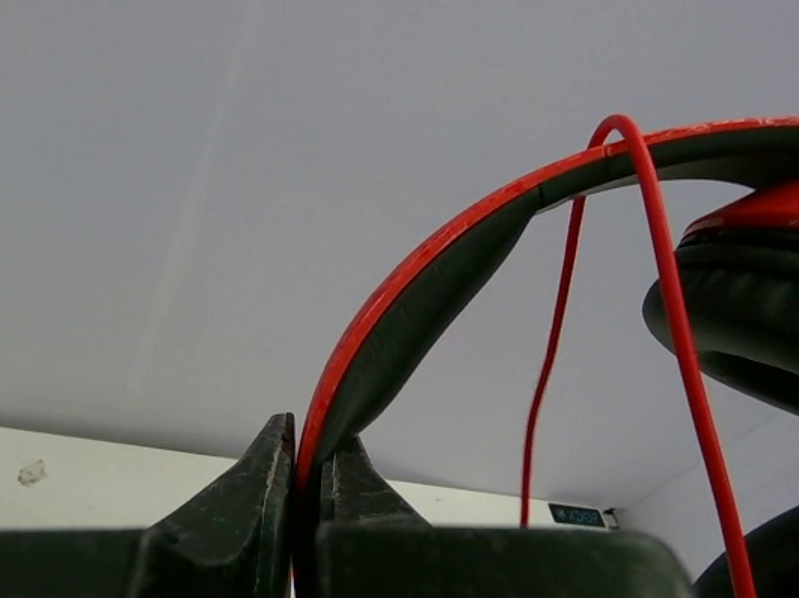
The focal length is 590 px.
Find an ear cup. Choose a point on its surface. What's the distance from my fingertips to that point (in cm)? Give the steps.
Where the fingertips would meet: at (315, 432), depth ≈ 14.9 cm
Ear cup: at (756, 280), depth ≈ 12.0 cm
Ahead = object depth − fingertip depth = 12.0 − 14.9 = -2.9 cm
Right of the fingertips ≈ 9.1 cm
Down from the fingertips ≈ -3.4 cm
Distance = √(ahead² + right² + down²) = √((-2.9)² + 9.1² + (-3.4)²) = 10.1 cm
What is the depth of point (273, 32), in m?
0.38
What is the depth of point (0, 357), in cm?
55.8
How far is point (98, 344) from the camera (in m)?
0.56
